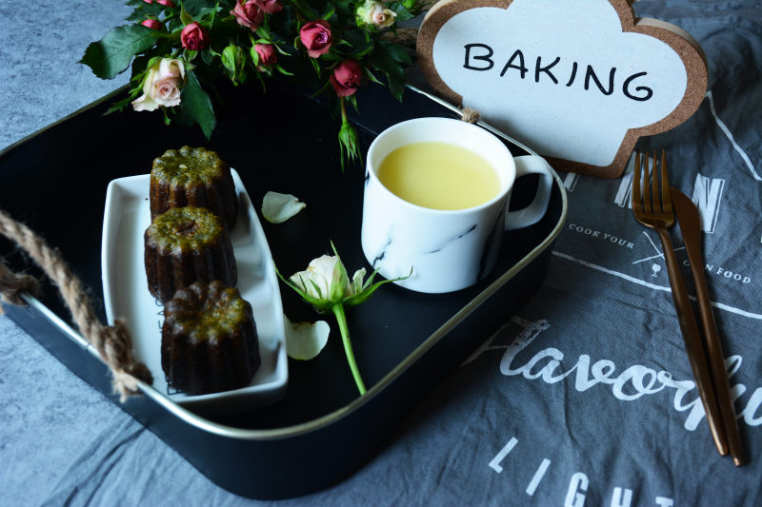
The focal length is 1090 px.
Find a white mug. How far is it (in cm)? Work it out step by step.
Pixel: (439, 230)
Endpoints: (370, 263), (536, 156)
Size in the image = √((536 − 370)² + (263 − 156)²) = 197 px
True size ≈ 11.1 cm
Depth = focal length × true size / size in the image = 1090 × 11.1 / 197 = 61.4 cm
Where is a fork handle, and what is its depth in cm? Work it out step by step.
Pixel: (692, 344)
Endpoints: (662, 228), (723, 455)
Size in the image = √((723 − 662)² + (455 − 228)²) = 235 px
True size ≈ 13.4 cm
Depth = focal length × true size / size in the image = 1090 × 13.4 / 235 = 62.2 cm
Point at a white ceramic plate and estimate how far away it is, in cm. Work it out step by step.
Pixel: (150, 311)
Endpoints: (107, 191), (284, 393)
Size in the image = √((284 − 107)² + (393 − 191)²) = 269 px
True size ≈ 15.1 cm
Depth = focal length × true size / size in the image = 1090 × 15.1 / 269 = 61.2 cm
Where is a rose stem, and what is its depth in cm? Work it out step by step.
Pixel: (348, 345)
Endpoints: (336, 304), (362, 394)
Size in the image = √((362 − 336)² + (394 − 304)²) = 94 px
True size ≈ 5.1 cm
Depth = focal length × true size / size in the image = 1090 × 5.1 / 94 = 59.1 cm
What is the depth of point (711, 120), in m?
0.77
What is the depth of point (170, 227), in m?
0.59
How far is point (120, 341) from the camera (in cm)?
51.8
